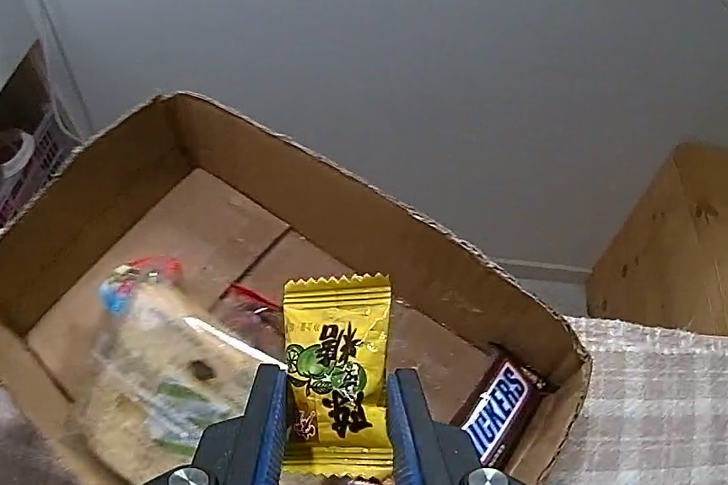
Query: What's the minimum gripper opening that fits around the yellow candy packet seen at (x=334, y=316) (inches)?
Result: 1 inch.
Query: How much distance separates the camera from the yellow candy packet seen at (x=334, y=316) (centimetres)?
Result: 12 centimetres.
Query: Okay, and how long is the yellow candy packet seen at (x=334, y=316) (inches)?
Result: 2 inches.
